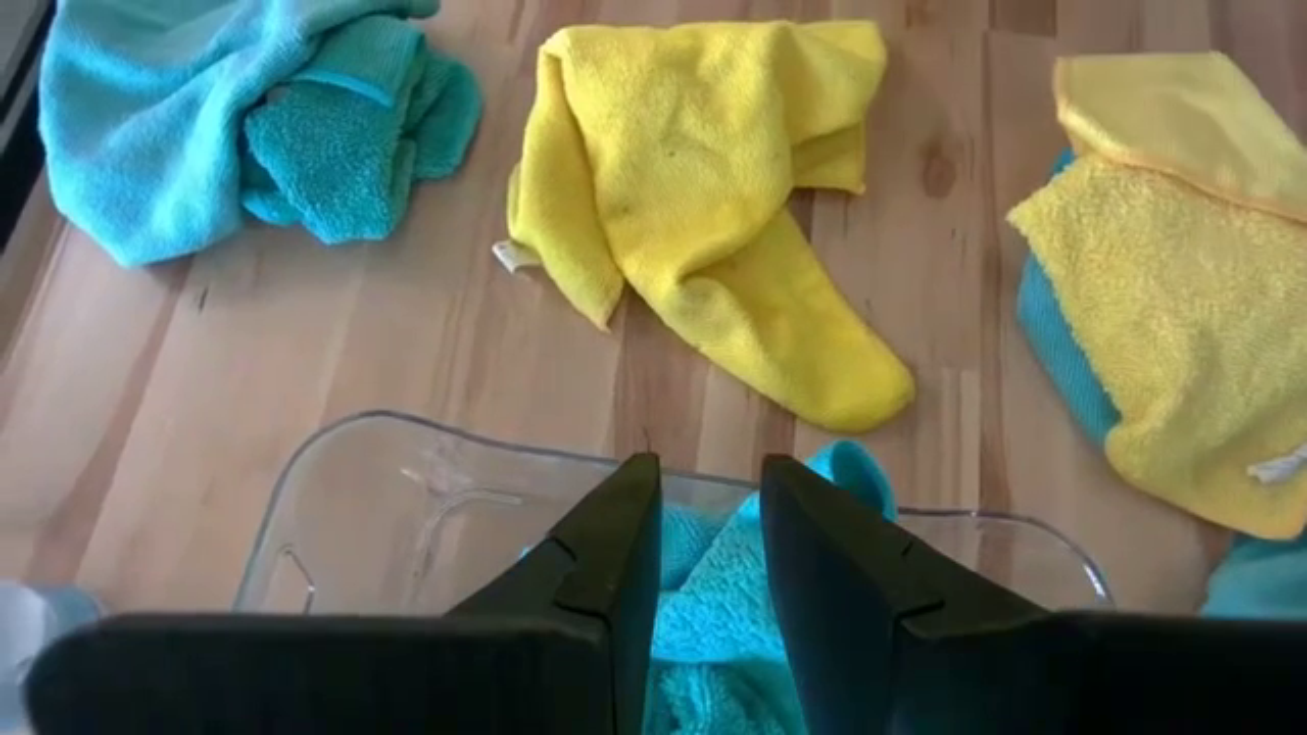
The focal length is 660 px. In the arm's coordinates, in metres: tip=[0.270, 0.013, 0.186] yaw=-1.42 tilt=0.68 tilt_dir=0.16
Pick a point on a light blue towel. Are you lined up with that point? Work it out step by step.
Light blue towel: at (160, 68)
Going straight down, the gripper lands at: (692, 552)
Gap right in the picture ≈ -0.248 m
Gap up in the picture ≈ 0.221 m
Picture right, in the arm's axes = (cos(yaw), sin(yaw)) = (cos(-1.42), sin(-1.42)) = (0.150, -0.989)
Picture up, in the arm's axes = (-sin(yaw), cos(yaw)) = (0.989, 0.150)
Move = gap right × picture right + gap up × picture up = -0.248 × (0.150, -0.989) + 0.221 × (0.989, 0.150) = (0.181, 0.278) m
New position = tip + move = (0.270, 0.013) + (0.181, 0.278) = (0.451, 0.291) m
Length of the move = √(0.181² + 0.278²) = 0.332 m
Lined up (within 0.02 m)? 0.332 ≥ 0.02, so no
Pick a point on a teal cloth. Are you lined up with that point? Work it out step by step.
Teal cloth: at (723, 693)
Going straight down, the gripper lands at: (692, 552)
Gap right in the picture ≈ 0.011 m
Gap up in the picture ≈ -0.051 m
Picture right, in the arm's axes = (cos(yaw), sin(yaw)) = (cos(-1.42), sin(-1.42)) = (0.150, -0.989)
Picture up, in the arm's axes = (-sin(yaw), cos(yaw)) = (0.989, 0.150)
Move = gap right × picture right + gap up × picture up = 0.011 × (0.150, -0.989) + (-0.051) × (0.989, 0.150) = (-0.049, -0.019) m
New position = tip + move = (0.270, 0.013) + (-0.049, -0.019) = (0.221, -0.006) m
Length of the move = √((-0.049)² + (-0.019)²) = 0.053 m
Lined up (within 0.02 m)? 0.053 ≥ 0.02, so no
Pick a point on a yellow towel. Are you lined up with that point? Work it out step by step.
Yellow towel: at (1165, 231)
Going straight down, the gripper lands at: (692, 552)
Gap right in the picture ≈ 0.212 m
Gap up in the picture ≈ 0.136 m
Picture right, in the arm's axes = (cos(yaw), sin(yaw)) = (cos(-1.42), sin(-1.42)) = (0.150, -0.989)
Picture up, in the arm's axes = (-sin(yaw), cos(yaw)) = (0.989, 0.150)
Move = gap right × picture right + gap up × picture up = 0.212 × (0.150, -0.989) + 0.136 × (0.989, 0.150) = (0.166, -0.189) m
New position = tip + move = (0.270, 0.013) + (0.166, -0.189) = (0.436, -0.176) m
Length of the move = √(0.166² + (-0.189)²) = 0.252 m
Lined up (within 0.02 m)? 0.252 ≥ 0.02, so no
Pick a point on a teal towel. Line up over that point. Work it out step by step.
Teal towel: at (364, 125)
Going straight down, the gripper lands at: (692, 552)
Gap right in the picture ≈ -0.145 m
Gap up in the picture ≈ 0.186 m
Picture right, in the arm's axes = (cos(yaw), sin(yaw)) = (cos(-1.42), sin(-1.42)) = (0.150, -0.989)
Picture up, in the arm's axes = (-sin(yaw), cos(yaw)) = (0.989, 0.150)
Move = gap right × picture right + gap up × picture up = -0.145 × (0.150, -0.989) + 0.186 × (0.989, 0.150) = (0.162, 0.171) m
New position = tip + move = (0.270, 0.013) + (0.162, 0.171) = (0.432, 0.184) m
Length of the move = √(0.162² + 0.171²) = 0.236 m
Lined up to begin with (within 0.02 m)? 0.236 ≥ 0.02, so no
